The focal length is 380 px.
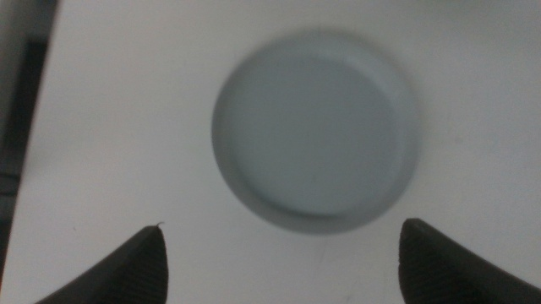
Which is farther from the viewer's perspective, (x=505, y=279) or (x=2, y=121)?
(x=2, y=121)

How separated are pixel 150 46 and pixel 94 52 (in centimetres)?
5.0

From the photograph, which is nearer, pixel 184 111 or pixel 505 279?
pixel 505 279

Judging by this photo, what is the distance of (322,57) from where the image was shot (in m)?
0.349

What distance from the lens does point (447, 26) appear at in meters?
0.370

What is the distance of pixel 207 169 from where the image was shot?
0.335m

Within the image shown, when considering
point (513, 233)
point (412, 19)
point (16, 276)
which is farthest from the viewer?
point (412, 19)

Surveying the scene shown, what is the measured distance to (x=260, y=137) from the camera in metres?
0.338

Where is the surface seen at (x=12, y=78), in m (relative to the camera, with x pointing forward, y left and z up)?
(0.340, 0.233, 0.067)

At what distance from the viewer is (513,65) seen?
36.8 cm

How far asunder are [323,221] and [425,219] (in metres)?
0.092

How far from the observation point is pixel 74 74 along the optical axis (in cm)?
34.0

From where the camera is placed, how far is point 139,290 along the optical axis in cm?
9.6

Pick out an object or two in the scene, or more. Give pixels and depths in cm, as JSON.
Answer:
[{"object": "grey bowl", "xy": [314, 138], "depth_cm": 34.0}]

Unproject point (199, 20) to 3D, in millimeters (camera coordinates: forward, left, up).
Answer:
(356, 70, 124)

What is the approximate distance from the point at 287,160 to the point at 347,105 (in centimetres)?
7.4

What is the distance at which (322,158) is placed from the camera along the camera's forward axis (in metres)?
0.339
